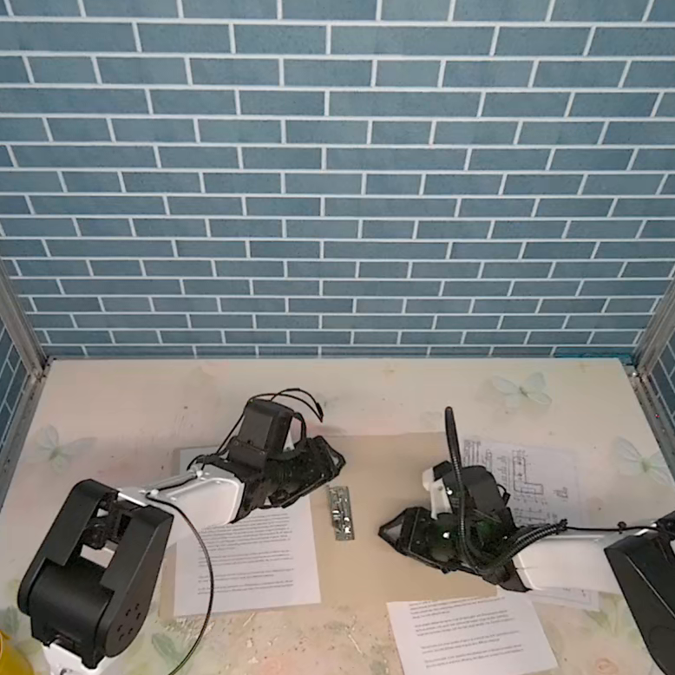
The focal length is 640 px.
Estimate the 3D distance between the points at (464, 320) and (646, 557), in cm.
74.7
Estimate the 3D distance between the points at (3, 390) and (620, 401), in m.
1.15
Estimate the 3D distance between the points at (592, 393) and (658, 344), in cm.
17.4
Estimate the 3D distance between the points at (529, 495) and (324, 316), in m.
0.49
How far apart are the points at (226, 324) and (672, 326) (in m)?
0.84
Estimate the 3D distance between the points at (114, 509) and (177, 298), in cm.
67.2
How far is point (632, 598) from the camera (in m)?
0.53
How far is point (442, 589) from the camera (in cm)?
92.6
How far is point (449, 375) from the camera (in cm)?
122.6
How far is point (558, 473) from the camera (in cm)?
107.7
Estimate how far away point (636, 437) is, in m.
1.14
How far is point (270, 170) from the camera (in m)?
0.98
